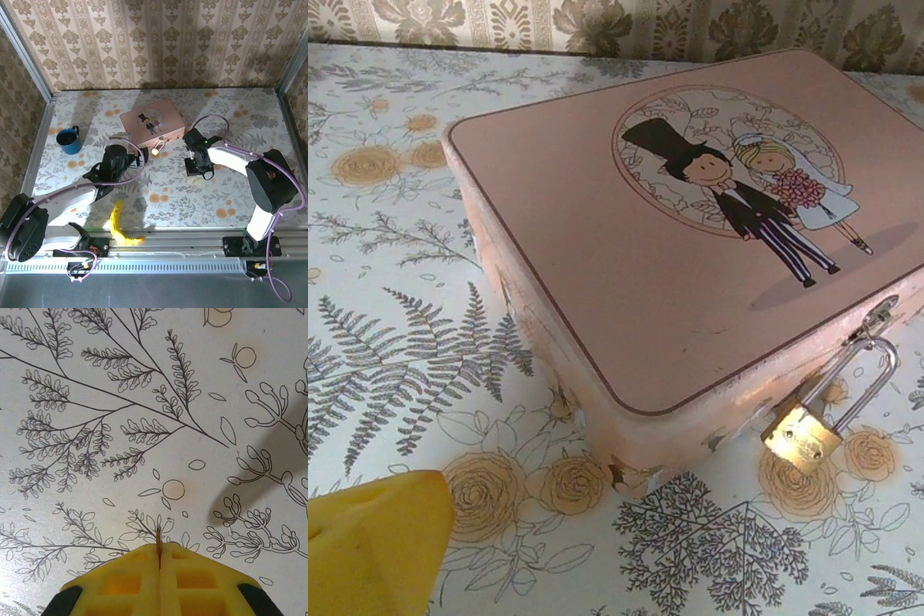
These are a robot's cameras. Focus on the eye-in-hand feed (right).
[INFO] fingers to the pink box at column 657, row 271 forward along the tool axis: 11 cm
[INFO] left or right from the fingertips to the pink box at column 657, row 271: Left
